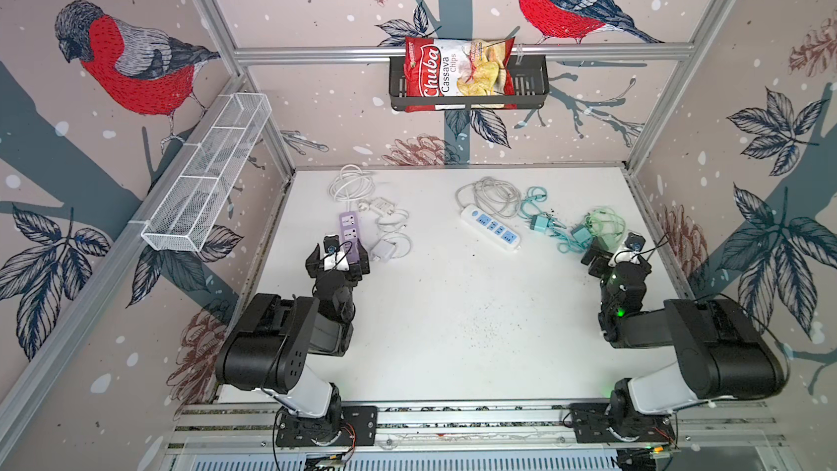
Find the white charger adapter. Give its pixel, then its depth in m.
(382, 204), 1.111 m
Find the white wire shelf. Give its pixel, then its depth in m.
(186, 214), 0.721 m
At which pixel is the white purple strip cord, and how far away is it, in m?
(355, 185), 1.191 m
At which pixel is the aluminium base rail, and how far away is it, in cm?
(213, 443), 73.6 cm
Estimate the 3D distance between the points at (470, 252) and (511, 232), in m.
0.133
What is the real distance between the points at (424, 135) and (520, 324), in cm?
66.5
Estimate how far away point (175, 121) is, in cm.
78.2
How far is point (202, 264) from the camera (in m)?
0.850
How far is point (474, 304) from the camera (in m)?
0.920
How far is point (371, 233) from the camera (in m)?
1.077
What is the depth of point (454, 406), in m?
0.777
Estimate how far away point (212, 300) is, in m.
0.883
